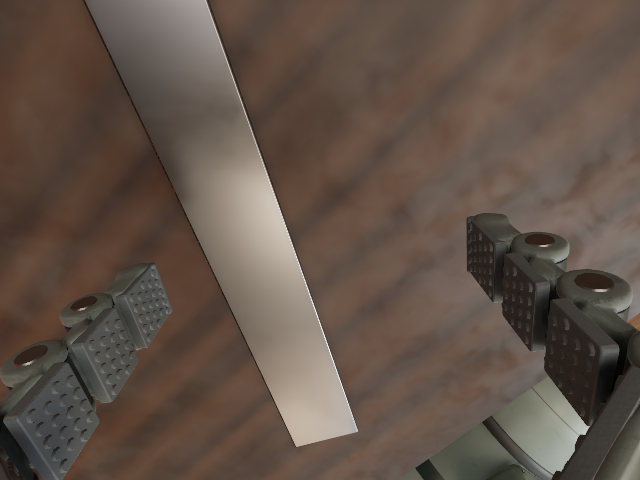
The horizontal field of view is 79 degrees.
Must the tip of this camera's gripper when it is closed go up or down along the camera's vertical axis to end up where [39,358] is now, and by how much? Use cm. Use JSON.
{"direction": "down", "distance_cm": 2.1}

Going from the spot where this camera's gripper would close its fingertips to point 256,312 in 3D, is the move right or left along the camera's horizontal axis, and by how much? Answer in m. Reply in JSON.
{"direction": "left", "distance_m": 0.035}

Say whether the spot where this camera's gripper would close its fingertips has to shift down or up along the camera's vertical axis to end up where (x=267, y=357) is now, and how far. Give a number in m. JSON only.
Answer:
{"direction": "down", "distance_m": 0.067}

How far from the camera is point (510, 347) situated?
26.9 cm

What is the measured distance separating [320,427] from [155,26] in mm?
268

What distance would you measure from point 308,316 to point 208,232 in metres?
0.080

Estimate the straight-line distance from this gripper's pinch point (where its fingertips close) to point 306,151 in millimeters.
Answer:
74

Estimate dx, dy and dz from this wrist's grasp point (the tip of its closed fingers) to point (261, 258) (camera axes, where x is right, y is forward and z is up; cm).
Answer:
(-3.0, 7.2, -0.1)

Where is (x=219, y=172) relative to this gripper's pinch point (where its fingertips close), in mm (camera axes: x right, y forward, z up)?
(-48, 48, 44)

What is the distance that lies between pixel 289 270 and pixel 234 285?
3.3cm

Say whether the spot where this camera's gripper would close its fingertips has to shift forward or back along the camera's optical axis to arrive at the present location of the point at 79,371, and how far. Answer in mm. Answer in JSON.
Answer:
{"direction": "back", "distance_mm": 38}

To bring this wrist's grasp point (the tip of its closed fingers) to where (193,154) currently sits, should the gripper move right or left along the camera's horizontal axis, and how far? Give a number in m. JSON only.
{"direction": "left", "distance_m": 0.059}

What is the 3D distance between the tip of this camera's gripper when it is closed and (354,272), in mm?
88

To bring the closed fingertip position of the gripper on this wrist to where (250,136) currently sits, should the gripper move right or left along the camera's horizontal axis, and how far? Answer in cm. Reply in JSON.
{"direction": "left", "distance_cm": 3.1}

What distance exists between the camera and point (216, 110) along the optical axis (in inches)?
7.26

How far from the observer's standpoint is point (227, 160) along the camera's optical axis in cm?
19.5

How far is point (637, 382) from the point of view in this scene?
2.64 inches

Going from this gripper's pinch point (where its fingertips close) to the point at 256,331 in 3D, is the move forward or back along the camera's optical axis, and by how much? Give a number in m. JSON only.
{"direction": "forward", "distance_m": 0.094}

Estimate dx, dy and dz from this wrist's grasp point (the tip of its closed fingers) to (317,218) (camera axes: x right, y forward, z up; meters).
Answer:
(0.002, 0.067, 0.021)

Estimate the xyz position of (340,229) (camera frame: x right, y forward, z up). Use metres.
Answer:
(0.012, 0.220, 0.006)
